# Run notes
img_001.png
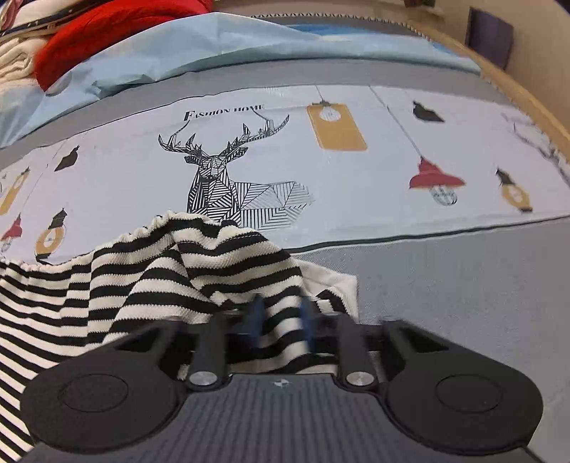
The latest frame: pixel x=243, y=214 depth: 24.3 cm.
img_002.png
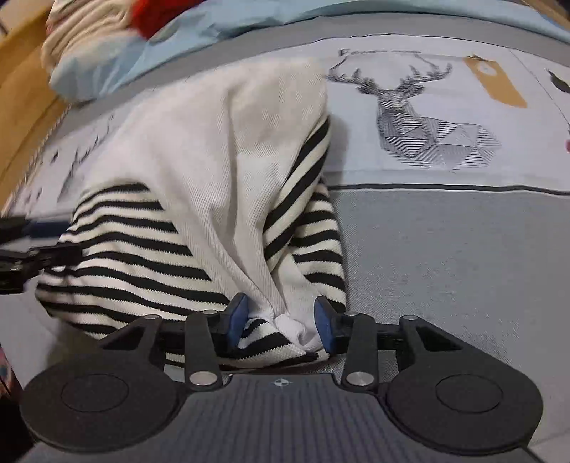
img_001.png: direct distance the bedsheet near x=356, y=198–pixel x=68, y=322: 26.6 cm.
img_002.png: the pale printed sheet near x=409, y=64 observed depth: 25.9 cm.
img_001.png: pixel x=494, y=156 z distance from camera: 28.7 cm.
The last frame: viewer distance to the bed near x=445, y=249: 16.1 cm.
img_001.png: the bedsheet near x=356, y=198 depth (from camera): 24.7 cm.
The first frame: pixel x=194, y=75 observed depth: 46.3 cm.
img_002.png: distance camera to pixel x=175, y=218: 16.2 cm.
